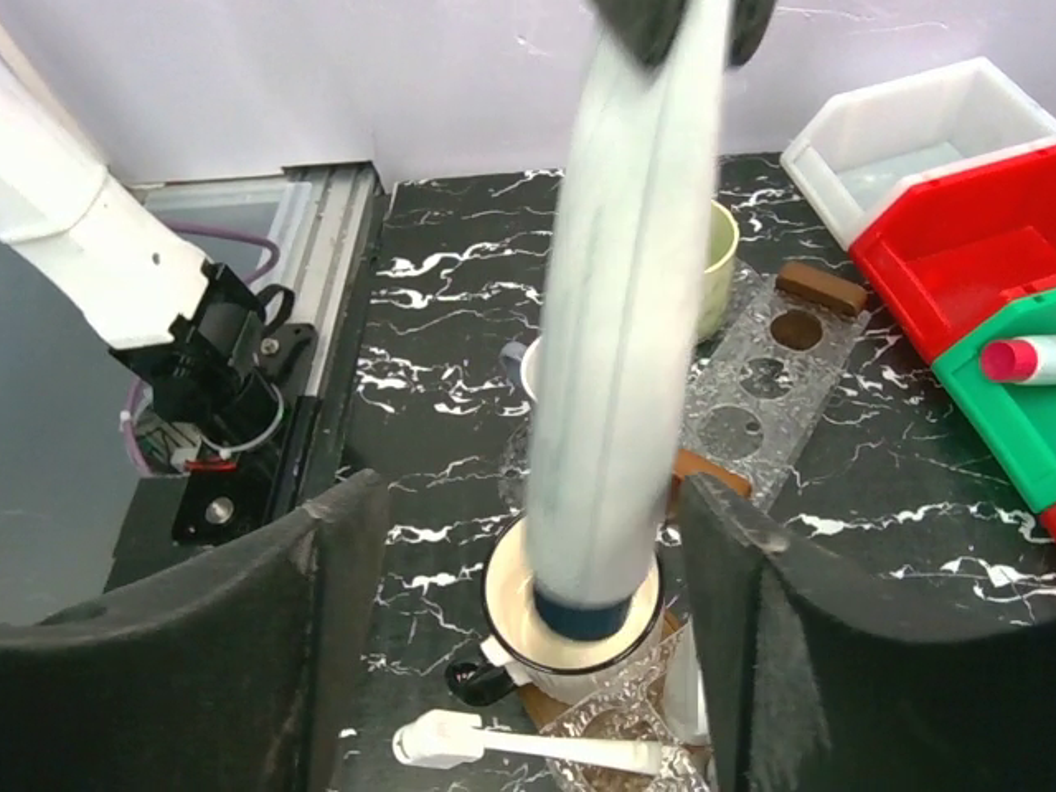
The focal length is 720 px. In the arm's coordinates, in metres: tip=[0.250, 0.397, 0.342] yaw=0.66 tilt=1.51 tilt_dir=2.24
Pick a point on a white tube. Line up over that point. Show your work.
White tube: pixel (626, 268)
Spot straight below the gripper: (529, 487)
Error right in the picture ≈ 0.021 m
Error up in the picture ≈ 0.006 m
Picture right, in the arm's axes = (cos(yaw), sin(yaw)) = (cos(0.66), sin(0.66)) = (0.790, 0.613)
Picture up, in the arm's axes = (-sin(yaw), cos(yaw)) = (-0.613, 0.790)
Move = error right × picture right + error up × picture up = 0.021 × (0.790, 0.613) + 0.006 × (-0.613, 0.790) = (0.013, 0.018) m
Target = tip + move = (0.250, 0.397) + (0.013, 0.018) = (0.263, 0.415) m
Length of the move = √(0.013² + 0.018²) = 0.022 m
Lined up before the move (within 0.02 m)? 0.022 ≥ 0.02, so no
